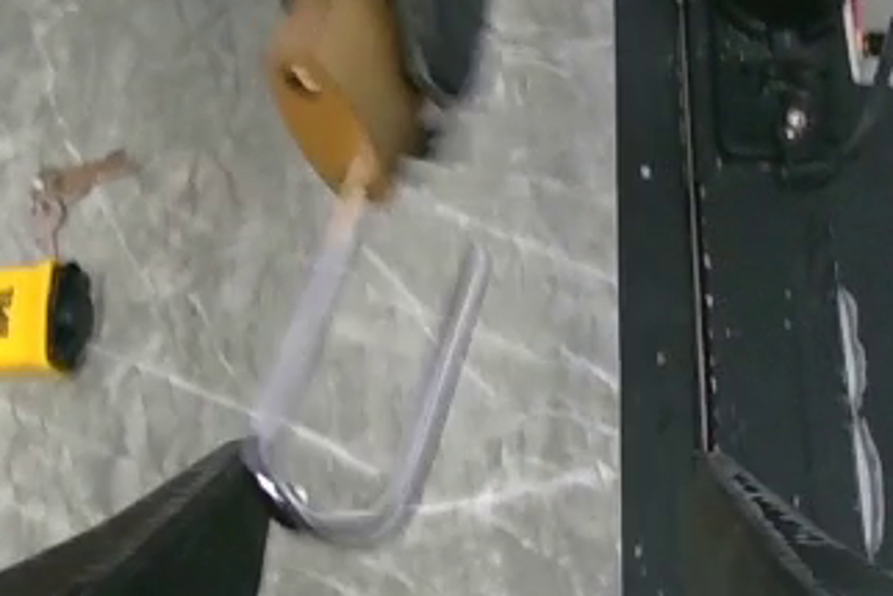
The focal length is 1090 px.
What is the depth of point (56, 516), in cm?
44.2
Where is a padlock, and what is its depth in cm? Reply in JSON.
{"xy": [34, 309], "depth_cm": 44.8}
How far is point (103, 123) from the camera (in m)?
0.52
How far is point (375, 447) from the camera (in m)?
0.46
